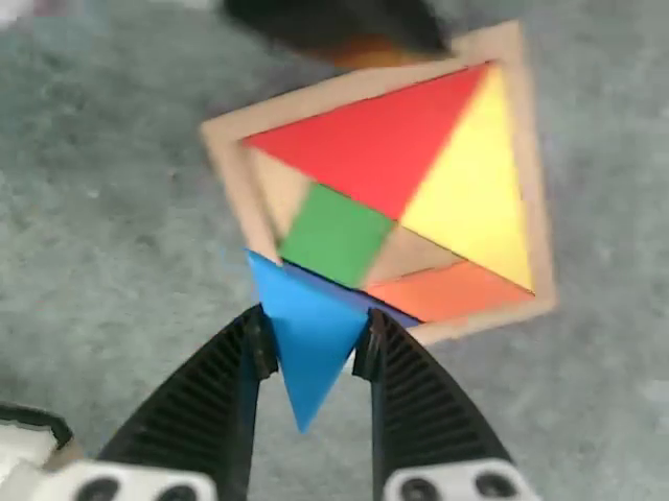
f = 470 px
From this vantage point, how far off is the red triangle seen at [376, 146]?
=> 19.2 centimetres.
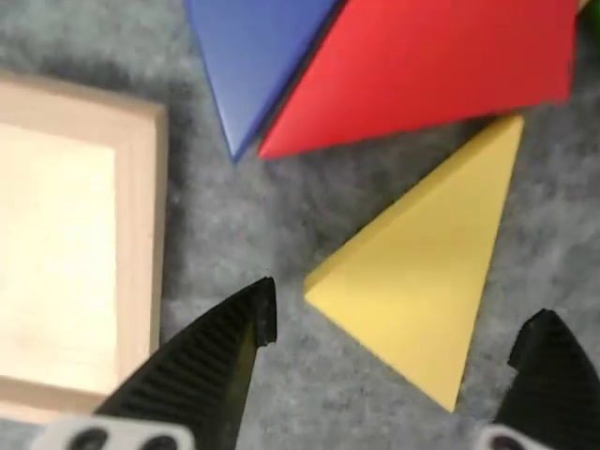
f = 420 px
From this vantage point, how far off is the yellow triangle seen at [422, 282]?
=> 11.7 centimetres.
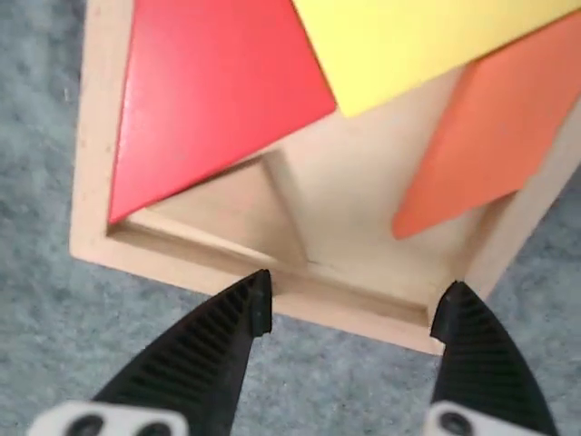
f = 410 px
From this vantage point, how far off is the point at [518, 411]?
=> 7.6 centimetres.
